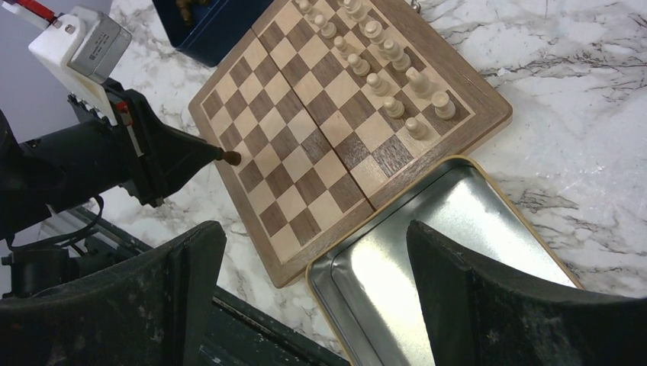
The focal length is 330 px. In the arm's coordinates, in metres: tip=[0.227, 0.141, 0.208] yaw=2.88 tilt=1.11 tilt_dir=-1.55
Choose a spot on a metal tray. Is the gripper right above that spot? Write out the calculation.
Metal tray: at (360, 276)
Where the gripper would land: (417, 233)
Offset right in the image ≈ -0.063 m
Offset up in the image ≈ -0.043 m
Image right, in the arm's axes = (cos(yaw), sin(yaw)) = (cos(2.88), sin(2.88)) = (-0.966, 0.259)
Image up, in the arm's axes = (-sin(yaw), cos(yaw)) = (-0.259, -0.966)
Move = offset right · image right + offset up · image up = -0.063 · (-0.966, 0.259) + (-0.043) · (-0.259, -0.966) = (0.072, 0.025) m
New position = tip + move = (0.227, 0.141) + (0.072, 0.025) = (0.299, 0.166) m
Distance to move = √(0.072² + 0.025²) = 0.076 m
Lined up (within 0.02 m)? 0.076 ≥ 0.02, so no
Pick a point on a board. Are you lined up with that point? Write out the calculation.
Board: at (284, 107)
Where the gripper would land: (417, 233)
Offset right in the image ≈ -0.138 m
Offset up in the image ≈ 0.145 m
Image right, in the arm's axes = (cos(yaw), sin(yaw)) = (cos(2.88), sin(2.88)) = (-0.966, 0.259)
Image up, in the arm's axes = (-sin(yaw), cos(yaw)) = (-0.259, -0.966)
Move = offset right · image right + offset up · image up = -0.138 · (-0.966, 0.259) + 0.145 · (-0.259, -0.966) = (0.096, -0.176) m
New position = tip + move = (0.227, 0.141) + (0.096, -0.176) = (0.323, -0.035) m
Distance to move = √(0.096² + (-0.176)²) = 0.200 m
Lined up (within 0.02 m)? 0.200 ≥ 0.02, so no
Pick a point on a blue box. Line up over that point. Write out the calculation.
Blue box: at (223, 19)
Where the gripper would land: (417, 233)
Offset right in the image ≈ -0.222 m
Offset up in the image ≈ 0.275 m
Image right, in the arm's axes = (cos(yaw), sin(yaw)) = (cos(2.88), sin(2.88)) = (-0.966, 0.259)
Image up, in the arm's axes = (-sin(yaw), cos(yaw)) = (-0.259, -0.966)
Move = offset right · image right + offset up · image up = -0.222 · (-0.966, 0.259) + 0.275 · (-0.259, -0.966) = (0.143, -0.323) m
New position = tip + move = (0.227, 0.141) + (0.143, -0.323) = (0.370, -0.182) m
Distance to move = √(0.143² + (-0.323)²) = 0.353 m
Already lined up (within 0.02 m)? 0.353 ≥ 0.02, so no
